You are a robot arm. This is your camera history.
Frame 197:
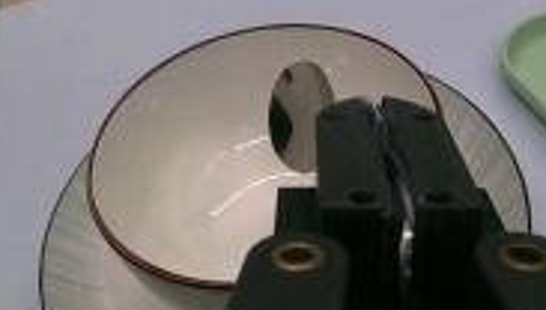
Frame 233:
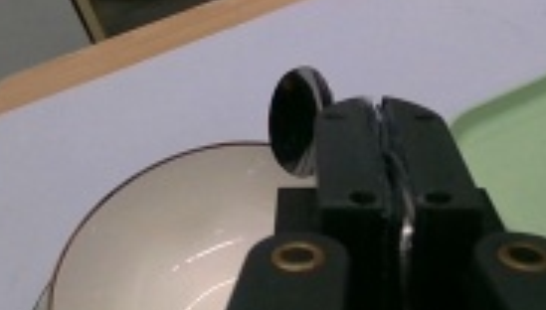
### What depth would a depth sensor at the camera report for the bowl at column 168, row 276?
It's about 273 millimetres away.

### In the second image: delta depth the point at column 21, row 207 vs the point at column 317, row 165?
Something like 296 millimetres.

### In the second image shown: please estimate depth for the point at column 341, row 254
I'd say 73 millimetres.

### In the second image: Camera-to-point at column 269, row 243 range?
76 millimetres from the camera.

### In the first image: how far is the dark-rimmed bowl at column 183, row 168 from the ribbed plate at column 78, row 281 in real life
Best guess: 55 millimetres.

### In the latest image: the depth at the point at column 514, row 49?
397 millimetres.

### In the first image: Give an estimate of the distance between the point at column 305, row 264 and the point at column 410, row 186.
My estimate is 19 millimetres.

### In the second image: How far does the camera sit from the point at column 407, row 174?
I'd say 89 millimetres.

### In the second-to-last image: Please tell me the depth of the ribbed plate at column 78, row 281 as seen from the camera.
That's 241 millimetres.

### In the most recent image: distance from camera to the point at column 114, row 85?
Estimated at 466 millimetres.

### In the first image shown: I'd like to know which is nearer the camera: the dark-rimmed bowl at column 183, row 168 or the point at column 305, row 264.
The closer one is the point at column 305, row 264.

